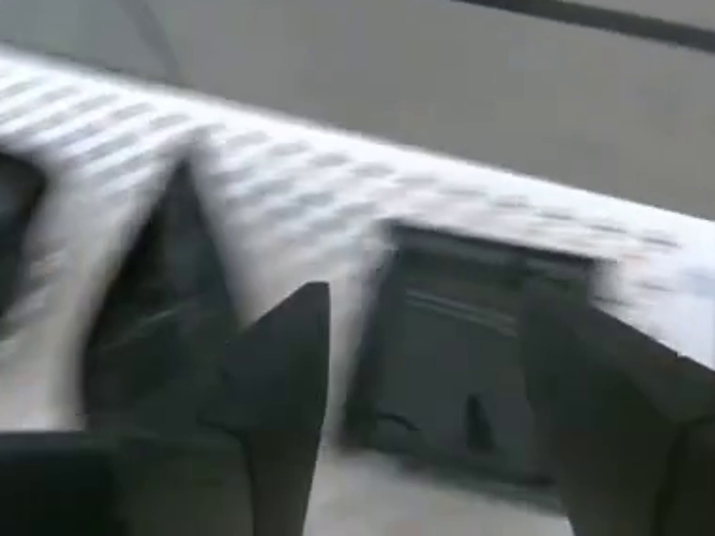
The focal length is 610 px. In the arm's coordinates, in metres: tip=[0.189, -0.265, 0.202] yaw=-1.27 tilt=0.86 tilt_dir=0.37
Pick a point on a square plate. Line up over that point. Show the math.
Square plate: at (469, 358)
Going straight down, the gripper lands at: (429, 384)
Gap right in the picture ~ 0.012 m
Gap up in the picture ~ 0.007 m
Picture right, in the arm's axes = (cos(yaw), sin(yaw)) = (cos(-1.27), sin(-1.27)) = (0.296, -0.955)
Picture up, in the arm's axes = (-sin(yaw), cos(yaw)) = (0.955, 0.296)
Move = gap right * picture right + gap up * picture up = 0.012 * (0.296, -0.955) + 0.007 * (0.955, 0.296) = (0.010, -0.009) m
Goal = tip + move = (0.189, -0.265) + (0.010, -0.009) = (0.199, -0.274) m
Length of the move = sqrt(0.010**2 + (-0.009)**2) = 0.013 m
Lined up before moving (within 0.02 m)? 0.013 < 0.02, so yes
